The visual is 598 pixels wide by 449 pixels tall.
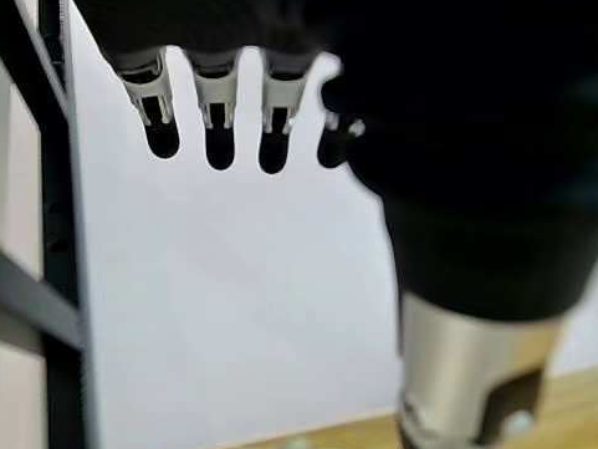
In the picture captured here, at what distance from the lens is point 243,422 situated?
0.198m

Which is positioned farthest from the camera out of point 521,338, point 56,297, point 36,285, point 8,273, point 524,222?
point 56,297

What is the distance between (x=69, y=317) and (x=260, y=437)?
115mm

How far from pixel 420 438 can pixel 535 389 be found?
3.0 cm

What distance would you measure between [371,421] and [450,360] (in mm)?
135

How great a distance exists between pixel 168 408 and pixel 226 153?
0.133 meters

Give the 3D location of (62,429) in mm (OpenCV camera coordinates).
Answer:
(-118, 103, 185)

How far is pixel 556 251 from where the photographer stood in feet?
0.207

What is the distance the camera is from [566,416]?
18.5cm

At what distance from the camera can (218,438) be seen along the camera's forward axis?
0.629 feet

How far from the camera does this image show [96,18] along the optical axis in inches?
2.65

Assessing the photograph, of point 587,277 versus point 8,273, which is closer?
point 587,277

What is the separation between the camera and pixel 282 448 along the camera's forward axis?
0.598 feet

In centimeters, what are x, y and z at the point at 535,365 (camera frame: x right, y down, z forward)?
(5.2, 3.1, 8.8)

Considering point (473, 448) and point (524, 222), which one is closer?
point (524, 222)

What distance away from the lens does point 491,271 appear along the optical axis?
0.068 metres

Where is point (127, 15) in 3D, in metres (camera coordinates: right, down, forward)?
(-0.030, -0.036, 0.065)

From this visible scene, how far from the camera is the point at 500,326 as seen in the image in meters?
0.075

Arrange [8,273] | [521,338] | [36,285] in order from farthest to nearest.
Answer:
[36,285], [8,273], [521,338]

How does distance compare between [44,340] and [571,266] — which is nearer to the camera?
[571,266]

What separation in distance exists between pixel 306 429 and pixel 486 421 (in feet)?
0.422

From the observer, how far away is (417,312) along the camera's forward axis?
0.082 m

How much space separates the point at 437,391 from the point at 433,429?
0.050 ft
